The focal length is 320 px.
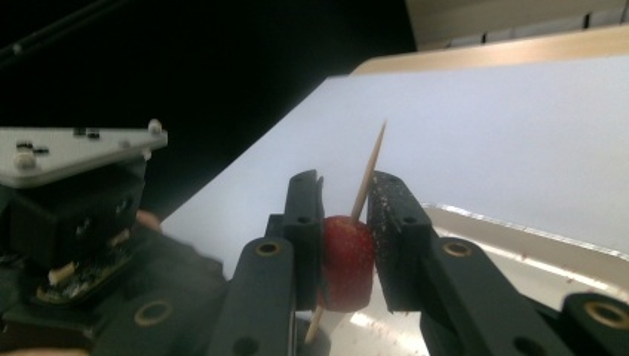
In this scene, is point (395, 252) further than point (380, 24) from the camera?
No

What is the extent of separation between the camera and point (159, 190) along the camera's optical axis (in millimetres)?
992

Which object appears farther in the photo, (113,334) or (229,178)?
(229,178)

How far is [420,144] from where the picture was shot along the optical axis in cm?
32.1

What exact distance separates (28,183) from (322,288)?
0.10m

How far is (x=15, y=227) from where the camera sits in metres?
0.11

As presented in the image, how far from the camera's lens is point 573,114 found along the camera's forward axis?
25.6 centimetres

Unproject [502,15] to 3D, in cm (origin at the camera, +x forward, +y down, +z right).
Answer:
(132.1, -66.9, 77.6)

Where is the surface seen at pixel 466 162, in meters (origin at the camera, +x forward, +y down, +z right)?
(0.273, -0.013, 0.129)

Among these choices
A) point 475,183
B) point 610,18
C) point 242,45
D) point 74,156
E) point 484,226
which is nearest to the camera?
point 74,156

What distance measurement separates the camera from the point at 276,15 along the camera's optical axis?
105.3cm

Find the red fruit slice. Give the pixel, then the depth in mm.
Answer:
(344, 260), 88 mm

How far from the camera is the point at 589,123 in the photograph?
243 mm

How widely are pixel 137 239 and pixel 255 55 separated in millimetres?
999

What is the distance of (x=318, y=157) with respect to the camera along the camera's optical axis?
396mm

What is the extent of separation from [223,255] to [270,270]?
0.951ft

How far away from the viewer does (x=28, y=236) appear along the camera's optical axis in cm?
11.4

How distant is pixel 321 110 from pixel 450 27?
4.248 feet
